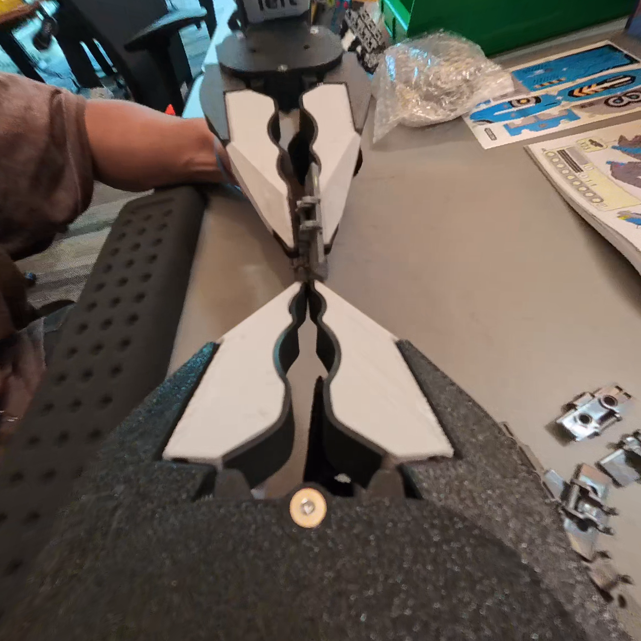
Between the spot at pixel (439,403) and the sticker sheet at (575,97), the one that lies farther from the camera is the sticker sheet at (575,97).
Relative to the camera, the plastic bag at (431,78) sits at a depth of 28.2 cm.
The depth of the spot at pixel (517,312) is 19.7 cm.
